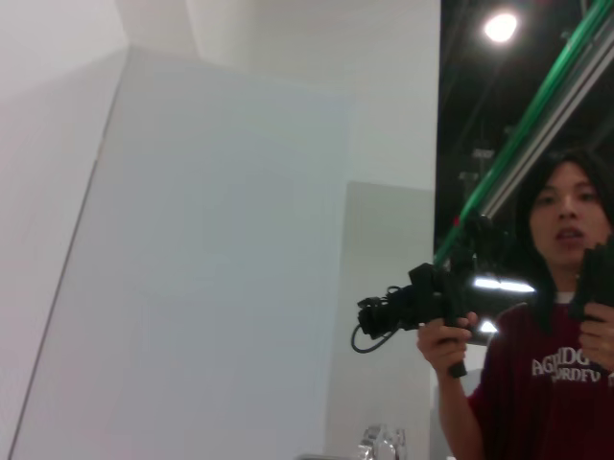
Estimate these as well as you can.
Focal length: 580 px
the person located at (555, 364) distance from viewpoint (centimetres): 101.7
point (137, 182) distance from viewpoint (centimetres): 90.6
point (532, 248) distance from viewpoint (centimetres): 113.6
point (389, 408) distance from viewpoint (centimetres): 186.7
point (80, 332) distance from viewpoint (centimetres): 79.7
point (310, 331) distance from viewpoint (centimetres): 85.7
